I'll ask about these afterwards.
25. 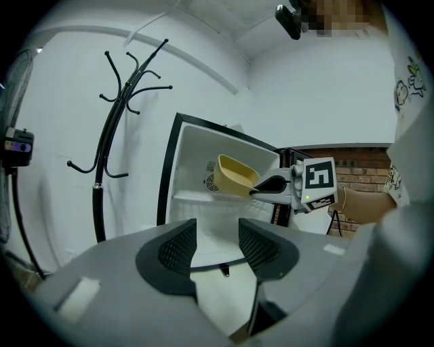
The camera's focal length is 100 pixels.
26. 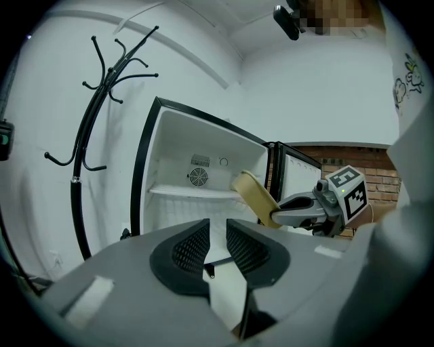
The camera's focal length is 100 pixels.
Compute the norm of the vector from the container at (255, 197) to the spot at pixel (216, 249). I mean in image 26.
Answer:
About 11.4 inches
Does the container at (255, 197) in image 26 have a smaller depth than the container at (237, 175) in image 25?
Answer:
Yes
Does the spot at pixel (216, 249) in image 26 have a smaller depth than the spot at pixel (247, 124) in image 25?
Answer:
Yes
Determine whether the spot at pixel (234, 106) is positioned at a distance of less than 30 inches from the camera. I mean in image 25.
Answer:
No
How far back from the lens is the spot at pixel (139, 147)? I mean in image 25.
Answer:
About 20.9 inches
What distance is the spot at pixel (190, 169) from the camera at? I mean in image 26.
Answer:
About 17.3 inches
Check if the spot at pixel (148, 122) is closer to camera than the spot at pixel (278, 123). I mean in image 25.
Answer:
Yes
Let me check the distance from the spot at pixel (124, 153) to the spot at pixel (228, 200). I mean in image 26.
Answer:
About 25.2 inches
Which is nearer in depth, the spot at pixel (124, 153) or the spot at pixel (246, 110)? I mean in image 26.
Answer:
The spot at pixel (124, 153)
